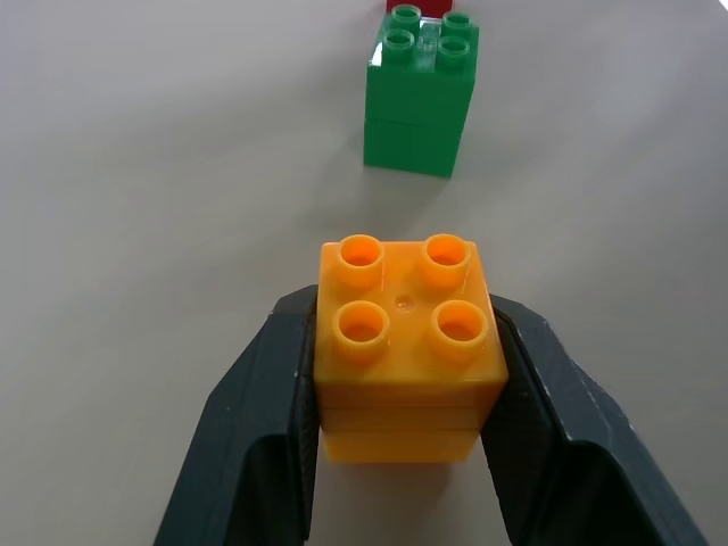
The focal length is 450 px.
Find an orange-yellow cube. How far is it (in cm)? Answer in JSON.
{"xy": [405, 346], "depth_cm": 7.4}
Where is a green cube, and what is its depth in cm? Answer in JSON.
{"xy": [420, 101], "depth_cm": 14.4}
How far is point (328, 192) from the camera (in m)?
0.16
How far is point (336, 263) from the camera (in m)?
0.08
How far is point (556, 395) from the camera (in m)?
0.06
